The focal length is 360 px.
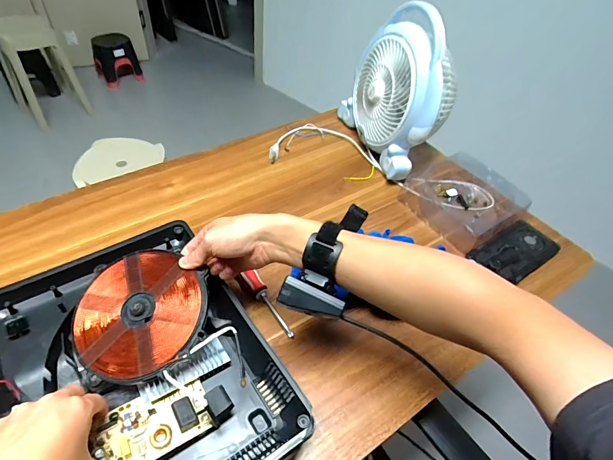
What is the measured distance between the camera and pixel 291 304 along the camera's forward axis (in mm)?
378

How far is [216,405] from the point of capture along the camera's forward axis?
36.9 centimetres

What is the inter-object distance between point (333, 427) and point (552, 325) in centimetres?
25.4

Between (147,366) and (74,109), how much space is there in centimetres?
243.6

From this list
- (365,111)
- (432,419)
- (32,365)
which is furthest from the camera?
(365,111)

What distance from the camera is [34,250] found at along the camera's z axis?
53.1 cm

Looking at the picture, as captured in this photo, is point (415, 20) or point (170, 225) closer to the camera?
point (170, 225)

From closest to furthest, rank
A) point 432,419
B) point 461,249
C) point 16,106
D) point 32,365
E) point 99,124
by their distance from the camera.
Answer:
1. point 32,365
2. point 432,419
3. point 461,249
4. point 16,106
5. point 99,124

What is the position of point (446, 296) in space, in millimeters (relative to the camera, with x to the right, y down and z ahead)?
(123, 59, 324)

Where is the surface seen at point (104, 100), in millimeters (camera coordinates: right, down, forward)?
(-1339, -856, 2380)

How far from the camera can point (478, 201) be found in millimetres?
727

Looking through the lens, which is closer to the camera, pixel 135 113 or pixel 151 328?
pixel 151 328

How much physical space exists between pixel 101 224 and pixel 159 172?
15.1 cm

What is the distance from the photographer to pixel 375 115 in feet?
2.419

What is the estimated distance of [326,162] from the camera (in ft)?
2.553

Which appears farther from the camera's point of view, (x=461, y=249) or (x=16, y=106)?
(x=16, y=106)

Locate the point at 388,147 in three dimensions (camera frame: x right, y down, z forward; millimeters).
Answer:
(158, -158, 721)

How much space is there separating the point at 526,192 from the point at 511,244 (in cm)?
11.9

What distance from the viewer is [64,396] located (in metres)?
0.297

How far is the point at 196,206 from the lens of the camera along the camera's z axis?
622 mm

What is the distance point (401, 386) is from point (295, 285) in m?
0.207

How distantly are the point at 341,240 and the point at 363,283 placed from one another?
0.158ft

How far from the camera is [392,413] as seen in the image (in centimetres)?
43.2
